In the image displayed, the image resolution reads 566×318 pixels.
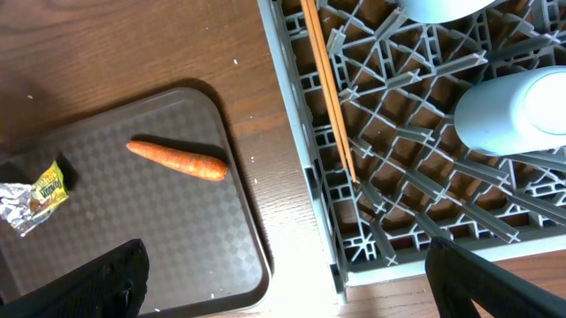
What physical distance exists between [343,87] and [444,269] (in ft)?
0.869

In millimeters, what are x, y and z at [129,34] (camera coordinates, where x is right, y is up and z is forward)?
(-190, 156, 359)

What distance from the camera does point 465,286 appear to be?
0.245 feet

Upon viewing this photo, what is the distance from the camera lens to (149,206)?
15.39 inches

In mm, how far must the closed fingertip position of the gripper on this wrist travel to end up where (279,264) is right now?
308

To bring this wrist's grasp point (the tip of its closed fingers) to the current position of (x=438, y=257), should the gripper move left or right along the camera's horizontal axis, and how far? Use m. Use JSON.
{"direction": "right", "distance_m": 0.049}

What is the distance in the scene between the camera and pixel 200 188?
37.8 centimetres

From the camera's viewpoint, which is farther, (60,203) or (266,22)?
(60,203)

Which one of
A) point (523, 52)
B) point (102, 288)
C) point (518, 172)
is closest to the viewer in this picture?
point (102, 288)

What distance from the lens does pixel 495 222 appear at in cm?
27.5

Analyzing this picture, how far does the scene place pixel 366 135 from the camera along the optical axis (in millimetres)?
336

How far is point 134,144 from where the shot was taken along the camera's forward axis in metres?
0.371

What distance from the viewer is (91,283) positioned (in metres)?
0.070

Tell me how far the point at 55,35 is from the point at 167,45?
0.156m

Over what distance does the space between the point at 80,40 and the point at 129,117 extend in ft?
0.384

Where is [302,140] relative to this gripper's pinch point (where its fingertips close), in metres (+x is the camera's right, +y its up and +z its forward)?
(0.019, 0.050, 0.156)

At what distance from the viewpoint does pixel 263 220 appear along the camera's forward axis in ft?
1.234

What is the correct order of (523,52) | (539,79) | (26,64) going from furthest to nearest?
(26,64) → (523,52) → (539,79)

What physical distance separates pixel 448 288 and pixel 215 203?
12.82 inches

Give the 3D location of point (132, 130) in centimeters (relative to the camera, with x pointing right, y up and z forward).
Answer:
(-19.5, 3.6, 37.7)

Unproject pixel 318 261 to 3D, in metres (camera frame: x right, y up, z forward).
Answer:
(0.050, -0.137, 0.376)

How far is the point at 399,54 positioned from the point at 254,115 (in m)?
0.178

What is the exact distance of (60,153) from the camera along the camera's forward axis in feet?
1.296

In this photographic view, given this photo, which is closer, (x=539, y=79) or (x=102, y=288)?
(x=102, y=288)

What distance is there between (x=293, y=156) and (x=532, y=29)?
0.912ft

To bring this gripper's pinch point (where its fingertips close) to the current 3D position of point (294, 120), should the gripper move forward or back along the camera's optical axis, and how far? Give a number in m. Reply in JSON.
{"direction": "forward", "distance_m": 0.154}
